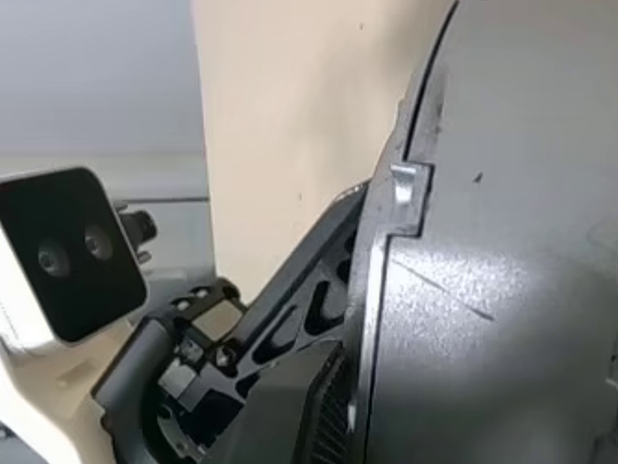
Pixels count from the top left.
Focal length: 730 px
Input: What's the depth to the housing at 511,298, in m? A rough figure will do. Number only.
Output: 0.08
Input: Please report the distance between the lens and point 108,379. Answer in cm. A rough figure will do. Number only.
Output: 16
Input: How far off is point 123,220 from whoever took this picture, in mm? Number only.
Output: 199
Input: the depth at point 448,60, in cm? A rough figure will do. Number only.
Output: 9
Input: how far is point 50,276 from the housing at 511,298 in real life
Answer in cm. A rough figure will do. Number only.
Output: 12
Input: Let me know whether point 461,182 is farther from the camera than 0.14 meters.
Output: nope
